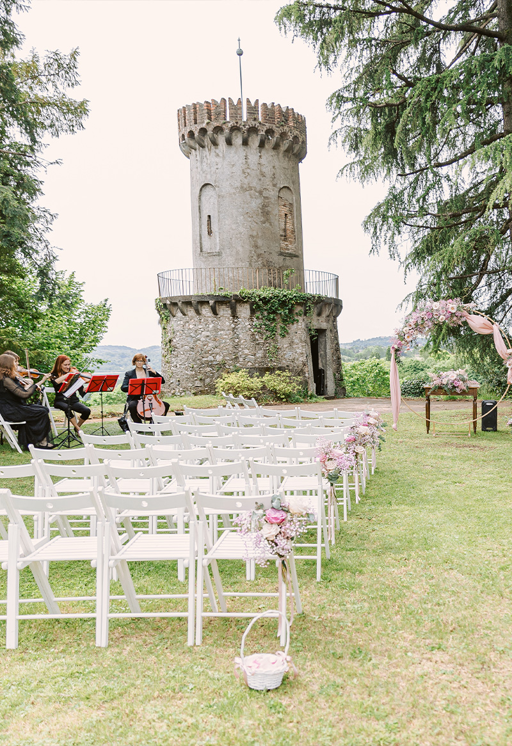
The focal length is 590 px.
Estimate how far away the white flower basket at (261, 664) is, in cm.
271.7
